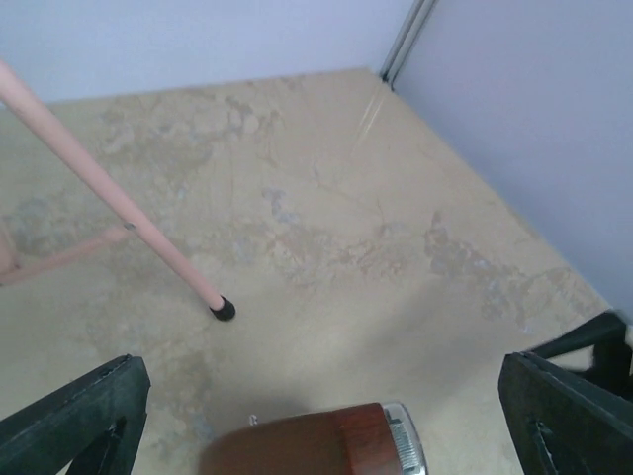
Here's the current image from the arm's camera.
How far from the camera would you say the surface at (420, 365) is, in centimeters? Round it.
About 42 cm from the camera.
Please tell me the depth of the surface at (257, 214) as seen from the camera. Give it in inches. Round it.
I'd estimate 18 in.
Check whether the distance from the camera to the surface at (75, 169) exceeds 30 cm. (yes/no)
no
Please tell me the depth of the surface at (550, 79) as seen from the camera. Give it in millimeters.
Looks like 598 mm.
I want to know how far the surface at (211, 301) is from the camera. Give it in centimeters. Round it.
It's 35 cm away.
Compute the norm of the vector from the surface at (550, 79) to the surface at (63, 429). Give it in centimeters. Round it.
That's roughly 73 cm.
